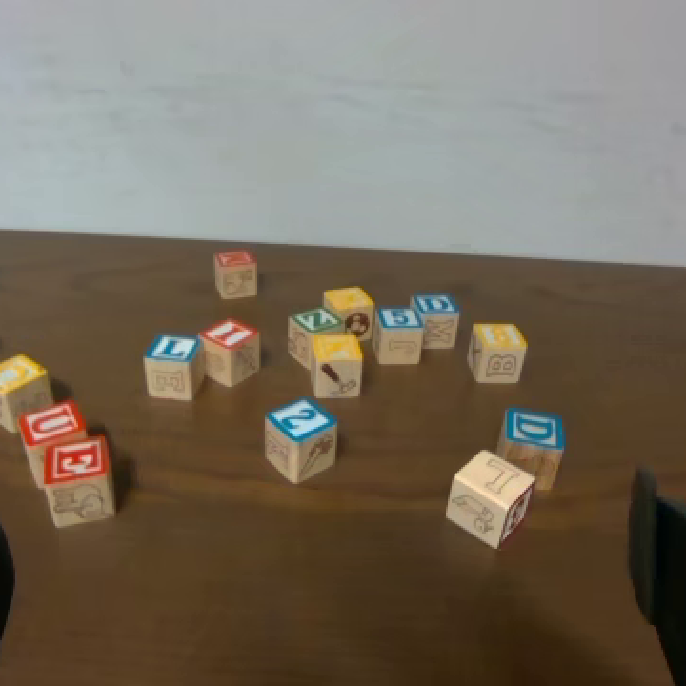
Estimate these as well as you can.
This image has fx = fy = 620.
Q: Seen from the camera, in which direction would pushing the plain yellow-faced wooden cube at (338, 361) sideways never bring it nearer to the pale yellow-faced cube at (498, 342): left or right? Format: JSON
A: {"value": "left"}
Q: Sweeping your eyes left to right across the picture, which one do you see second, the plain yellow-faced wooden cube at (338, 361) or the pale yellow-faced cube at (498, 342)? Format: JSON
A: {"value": "the pale yellow-faced cube"}
